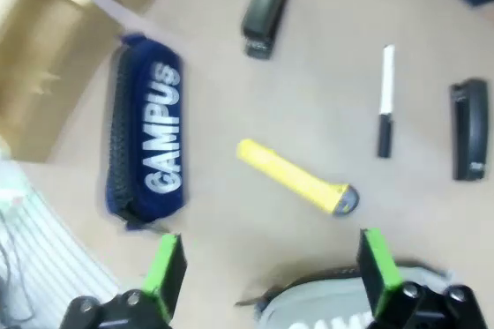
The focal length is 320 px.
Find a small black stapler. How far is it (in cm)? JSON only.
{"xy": [265, 7], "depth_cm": 32.8}
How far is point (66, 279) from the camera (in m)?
0.550
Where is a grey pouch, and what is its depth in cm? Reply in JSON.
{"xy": [352, 322], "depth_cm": 27.4}
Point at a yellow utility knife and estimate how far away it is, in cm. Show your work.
Pixel: (294, 177)
Opposite edges: (236, 152), (355, 206)
Span in pixels = sqrt((355 - 236)^2 + (206 - 152)^2) = 131 px
Real span ≈ 14.8 cm
Depth = focal length * real span / span in pixels = 320 * 14.8 / 131 = 36.2 cm
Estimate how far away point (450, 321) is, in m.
0.084
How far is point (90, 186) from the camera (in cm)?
40.2
